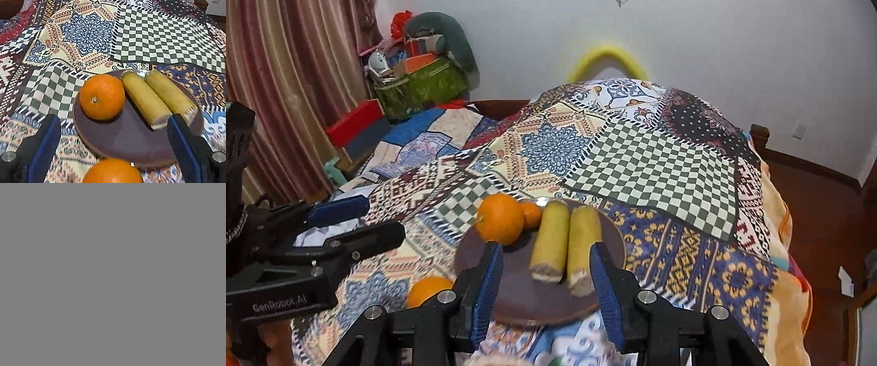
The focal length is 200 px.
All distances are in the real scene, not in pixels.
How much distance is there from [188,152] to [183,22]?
49.5 centimetres

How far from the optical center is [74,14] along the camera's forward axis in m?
0.431

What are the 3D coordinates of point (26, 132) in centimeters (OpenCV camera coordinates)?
(-11.4, 5.7, 24.3)

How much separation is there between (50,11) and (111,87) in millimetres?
351

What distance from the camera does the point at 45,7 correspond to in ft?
1.641

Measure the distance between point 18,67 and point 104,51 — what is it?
0.175m

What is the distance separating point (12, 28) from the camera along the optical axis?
1.562 ft

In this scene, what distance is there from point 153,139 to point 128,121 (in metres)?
0.045

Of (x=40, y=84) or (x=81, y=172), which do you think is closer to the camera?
(x=81, y=172)

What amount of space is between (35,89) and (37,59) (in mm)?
93

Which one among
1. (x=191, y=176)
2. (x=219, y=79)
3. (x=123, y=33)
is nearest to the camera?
(x=191, y=176)

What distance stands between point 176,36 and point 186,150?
1.373ft

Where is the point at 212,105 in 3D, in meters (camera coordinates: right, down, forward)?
(0.173, 0.028, 0.316)

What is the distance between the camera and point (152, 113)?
0.884 feet

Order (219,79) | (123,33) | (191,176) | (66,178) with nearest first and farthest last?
(191,176) < (66,178) < (219,79) < (123,33)

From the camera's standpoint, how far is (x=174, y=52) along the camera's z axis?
40.8 cm

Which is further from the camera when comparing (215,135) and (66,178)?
(215,135)

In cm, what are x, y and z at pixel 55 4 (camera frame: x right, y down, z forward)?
(-16.1, -24.0, 50.0)

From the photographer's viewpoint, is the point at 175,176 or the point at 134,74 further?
the point at 134,74

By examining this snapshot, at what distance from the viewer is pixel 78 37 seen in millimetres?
399

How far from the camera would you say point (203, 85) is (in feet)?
1.165

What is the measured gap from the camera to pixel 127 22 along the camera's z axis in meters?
0.460

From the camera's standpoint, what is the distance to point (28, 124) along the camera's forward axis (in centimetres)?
25.2
